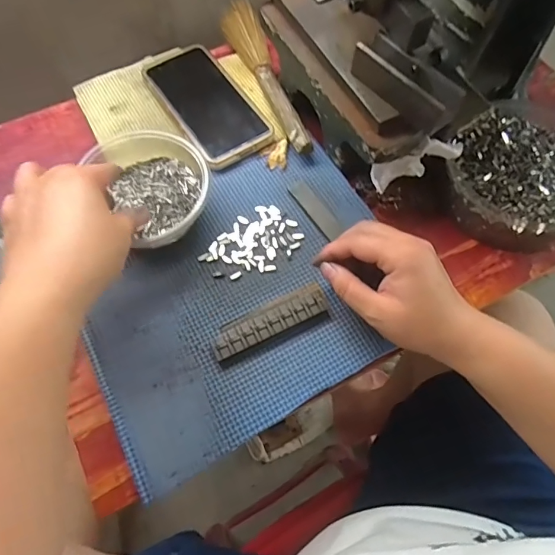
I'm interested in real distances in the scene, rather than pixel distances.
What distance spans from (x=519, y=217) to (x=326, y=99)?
196 mm

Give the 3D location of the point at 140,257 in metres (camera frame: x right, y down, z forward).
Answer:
(-0.121, -0.018, 0.386)

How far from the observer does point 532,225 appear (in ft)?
1.24

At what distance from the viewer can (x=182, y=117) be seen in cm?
43.9

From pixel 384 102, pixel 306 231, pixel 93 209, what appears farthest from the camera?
pixel 306 231

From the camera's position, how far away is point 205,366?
0.35 m

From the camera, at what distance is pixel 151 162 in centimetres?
40.7

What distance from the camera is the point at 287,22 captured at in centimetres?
41.8

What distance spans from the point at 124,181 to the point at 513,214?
0.35m

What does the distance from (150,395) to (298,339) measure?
124 millimetres

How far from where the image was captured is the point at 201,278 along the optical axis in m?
0.38

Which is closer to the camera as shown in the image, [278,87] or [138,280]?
[138,280]

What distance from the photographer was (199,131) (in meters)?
0.43

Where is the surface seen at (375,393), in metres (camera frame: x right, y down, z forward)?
(0.184, 0.217, 0.834)

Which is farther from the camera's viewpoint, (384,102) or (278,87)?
(278,87)

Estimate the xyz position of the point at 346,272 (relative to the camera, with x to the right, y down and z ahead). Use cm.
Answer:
(5.3, -0.4, 34.2)

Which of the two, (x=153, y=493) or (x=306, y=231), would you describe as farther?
(x=306, y=231)

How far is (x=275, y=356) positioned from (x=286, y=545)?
312 mm

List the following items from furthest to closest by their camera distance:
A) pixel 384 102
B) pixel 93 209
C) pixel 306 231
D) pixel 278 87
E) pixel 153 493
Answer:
1. pixel 278 87
2. pixel 306 231
3. pixel 384 102
4. pixel 153 493
5. pixel 93 209

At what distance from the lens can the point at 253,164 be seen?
431 millimetres

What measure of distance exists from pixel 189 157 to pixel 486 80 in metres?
0.33

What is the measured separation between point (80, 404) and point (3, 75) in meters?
0.54

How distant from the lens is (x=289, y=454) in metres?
1.03
